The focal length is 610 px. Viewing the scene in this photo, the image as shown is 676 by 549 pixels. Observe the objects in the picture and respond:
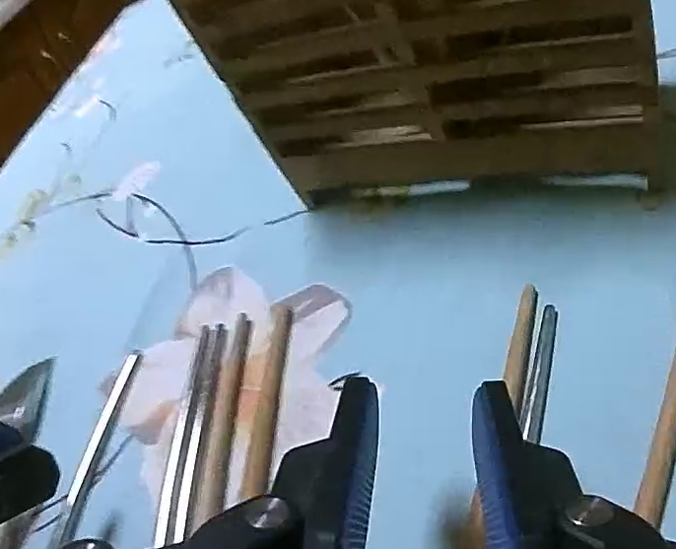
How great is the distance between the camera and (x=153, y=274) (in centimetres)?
24.9

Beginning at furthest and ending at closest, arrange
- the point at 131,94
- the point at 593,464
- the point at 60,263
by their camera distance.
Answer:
the point at 131,94 → the point at 60,263 → the point at 593,464

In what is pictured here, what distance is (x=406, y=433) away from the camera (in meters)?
0.156

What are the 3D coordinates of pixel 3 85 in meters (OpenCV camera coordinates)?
(-0.645, -0.341, 0.982)

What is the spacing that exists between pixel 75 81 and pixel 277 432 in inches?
17.12

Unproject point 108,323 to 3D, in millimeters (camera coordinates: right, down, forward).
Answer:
(-96, 21, 241)

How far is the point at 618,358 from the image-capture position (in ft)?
0.466

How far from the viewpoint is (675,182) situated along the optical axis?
16.5cm

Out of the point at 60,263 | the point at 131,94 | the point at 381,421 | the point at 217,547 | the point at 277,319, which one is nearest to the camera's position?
the point at 217,547

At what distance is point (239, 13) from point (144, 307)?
0.408 ft

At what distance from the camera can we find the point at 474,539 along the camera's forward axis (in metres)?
0.130

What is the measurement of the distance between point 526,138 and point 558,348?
64 mm

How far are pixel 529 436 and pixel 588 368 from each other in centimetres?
2.3

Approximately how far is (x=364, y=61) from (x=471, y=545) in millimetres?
134

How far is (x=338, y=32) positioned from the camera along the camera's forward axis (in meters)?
0.163

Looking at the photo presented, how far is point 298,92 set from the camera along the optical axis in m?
0.186

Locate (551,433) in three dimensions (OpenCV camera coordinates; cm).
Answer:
(5.1, 4.0, 13.9)

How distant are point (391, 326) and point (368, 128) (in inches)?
2.48

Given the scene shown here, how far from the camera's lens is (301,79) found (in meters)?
0.182

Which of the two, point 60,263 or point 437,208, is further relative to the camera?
point 60,263

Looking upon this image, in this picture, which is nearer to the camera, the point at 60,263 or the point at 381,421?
the point at 381,421

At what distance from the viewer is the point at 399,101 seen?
17.7cm
